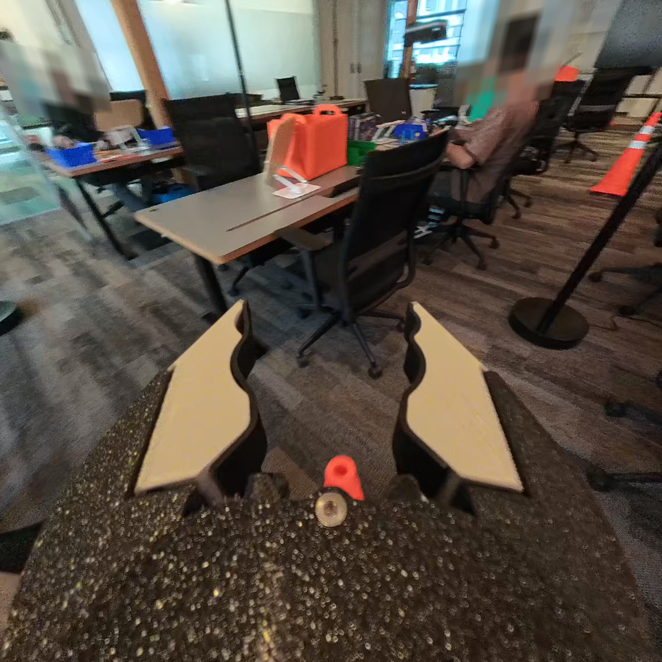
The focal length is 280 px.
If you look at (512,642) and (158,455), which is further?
(158,455)

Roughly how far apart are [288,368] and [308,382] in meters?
0.147

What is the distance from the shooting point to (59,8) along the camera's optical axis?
2879 mm

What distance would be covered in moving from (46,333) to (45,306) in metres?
0.380

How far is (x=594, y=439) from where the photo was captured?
1158 mm

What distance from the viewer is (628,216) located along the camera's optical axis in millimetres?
2690

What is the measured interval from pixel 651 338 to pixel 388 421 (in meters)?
1.588

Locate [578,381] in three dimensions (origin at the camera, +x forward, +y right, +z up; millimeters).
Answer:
(1365, 1217, -248)

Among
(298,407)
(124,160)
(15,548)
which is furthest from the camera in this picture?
(124,160)

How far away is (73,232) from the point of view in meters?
2.975

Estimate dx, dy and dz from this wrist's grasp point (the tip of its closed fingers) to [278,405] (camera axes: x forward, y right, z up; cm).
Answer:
(119.1, -25.3, -37.7)

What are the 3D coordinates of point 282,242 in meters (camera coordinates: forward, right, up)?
(1.238, -0.217, 0.394)

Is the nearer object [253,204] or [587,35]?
[253,204]

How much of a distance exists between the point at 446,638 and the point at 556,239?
3.190m

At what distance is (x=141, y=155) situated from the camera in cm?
218.5

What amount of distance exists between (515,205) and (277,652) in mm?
3468

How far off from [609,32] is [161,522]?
27.953 feet

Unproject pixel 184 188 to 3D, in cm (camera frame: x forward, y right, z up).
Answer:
(303.4, -159.9, 155.3)

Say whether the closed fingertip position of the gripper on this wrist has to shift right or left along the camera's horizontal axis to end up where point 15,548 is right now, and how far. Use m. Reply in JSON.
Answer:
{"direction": "left", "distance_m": 0.626}

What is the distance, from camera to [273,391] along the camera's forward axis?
1.404 metres

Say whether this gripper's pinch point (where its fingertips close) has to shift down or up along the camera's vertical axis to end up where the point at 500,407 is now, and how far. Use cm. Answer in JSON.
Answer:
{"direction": "down", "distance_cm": 3.6}

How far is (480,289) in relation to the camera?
194.7 centimetres

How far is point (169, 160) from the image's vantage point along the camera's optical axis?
8.189 ft

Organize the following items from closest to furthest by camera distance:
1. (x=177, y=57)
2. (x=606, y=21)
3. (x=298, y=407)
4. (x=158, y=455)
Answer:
1. (x=158, y=455)
2. (x=298, y=407)
3. (x=177, y=57)
4. (x=606, y=21)

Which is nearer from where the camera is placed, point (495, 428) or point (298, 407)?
point (495, 428)

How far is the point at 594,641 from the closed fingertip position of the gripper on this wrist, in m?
0.133

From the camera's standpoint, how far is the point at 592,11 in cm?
462.1
